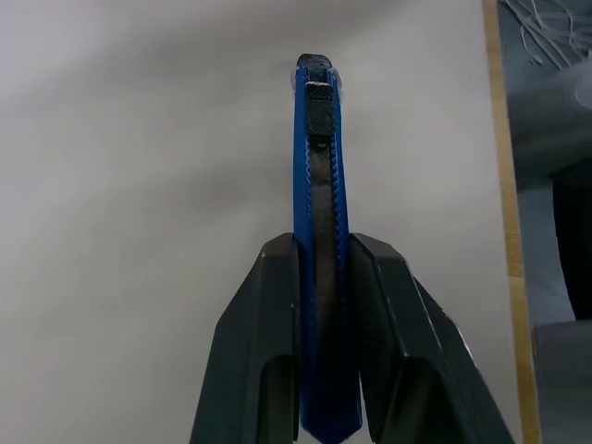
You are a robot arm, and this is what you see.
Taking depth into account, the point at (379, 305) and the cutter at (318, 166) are 4.7 cm apart.
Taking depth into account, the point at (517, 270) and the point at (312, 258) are 8.7 cm apart.
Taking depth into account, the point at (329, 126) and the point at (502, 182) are 8.1 cm apart.
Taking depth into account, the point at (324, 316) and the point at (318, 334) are 0.4 cm apart.
